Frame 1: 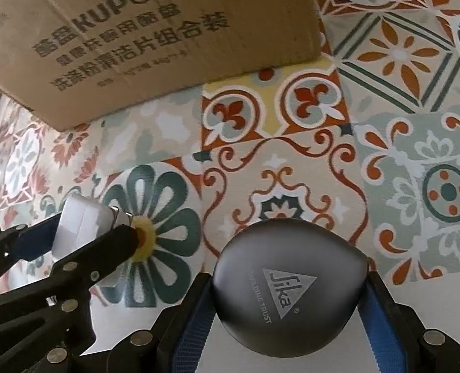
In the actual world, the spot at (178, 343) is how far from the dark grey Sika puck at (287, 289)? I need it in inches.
The dark grey Sika puck at (287, 289) lies at a distance from the spot at (178, 343) of about 1.7 inches.
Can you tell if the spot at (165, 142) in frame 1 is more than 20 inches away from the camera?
No
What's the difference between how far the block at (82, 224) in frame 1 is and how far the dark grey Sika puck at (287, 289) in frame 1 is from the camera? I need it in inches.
Relative to the dark grey Sika puck at (287, 289) in frame 1, the block at (82, 224) in frame 1 is further back by 2.1 inches.
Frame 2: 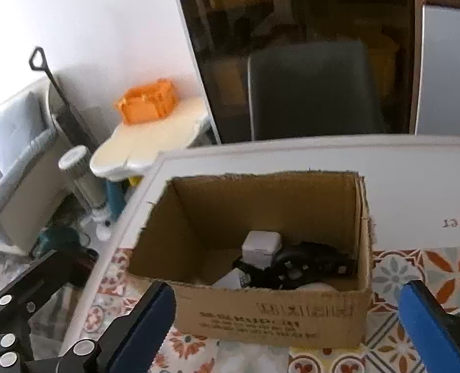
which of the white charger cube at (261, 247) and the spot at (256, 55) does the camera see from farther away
Ranking the white charger cube at (261, 247) and the spot at (256, 55) by depth, the farther comes out as the spot at (256, 55).
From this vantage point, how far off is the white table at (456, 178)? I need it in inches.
In this image, the depth of the white table at (456, 178) is roughly 17.4 inches.
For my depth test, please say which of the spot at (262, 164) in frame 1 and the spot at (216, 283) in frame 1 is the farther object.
Between the spot at (262, 164) in frame 1 and the spot at (216, 283) in frame 1, the greater distance from the camera belongs to the spot at (262, 164) in frame 1.
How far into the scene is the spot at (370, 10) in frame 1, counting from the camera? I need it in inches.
From the look of it, the spot at (370, 10) in frame 1 is 7.4 inches from the camera.
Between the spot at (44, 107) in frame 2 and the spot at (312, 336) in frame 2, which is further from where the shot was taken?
Comparing the spot at (44, 107) in frame 2 and the spot at (312, 336) in frame 2, the more distant object is the spot at (44, 107) in frame 2.
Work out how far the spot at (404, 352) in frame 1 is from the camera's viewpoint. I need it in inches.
The spot at (404, 352) in frame 1 sits 2.4 inches from the camera.
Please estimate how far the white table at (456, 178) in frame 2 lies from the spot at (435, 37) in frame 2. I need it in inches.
Straight-line distance, the white table at (456, 178) in frame 2 to the spot at (435, 37) in frame 2: 24.2 inches.
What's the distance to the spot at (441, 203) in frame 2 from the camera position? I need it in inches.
Looking through the camera, the spot at (441, 203) in frame 2 is about 16.3 inches away.
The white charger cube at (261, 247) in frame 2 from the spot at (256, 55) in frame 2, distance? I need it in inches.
The segment joining the white charger cube at (261, 247) in frame 2 and the spot at (256, 55) in frame 2 has a length of 26.8 inches.
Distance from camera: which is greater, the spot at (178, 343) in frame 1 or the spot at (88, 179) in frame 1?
For the spot at (178, 343) in frame 1 versus the spot at (88, 179) in frame 1, the deeper object is the spot at (88, 179) in frame 1.
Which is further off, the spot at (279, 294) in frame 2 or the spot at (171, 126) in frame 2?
Between the spot at (279, 294) in frame 2 and the spot at (171, 126) in frame 2, the greater distance from the camera belongs to the spot at (171, 126) in frame 2.
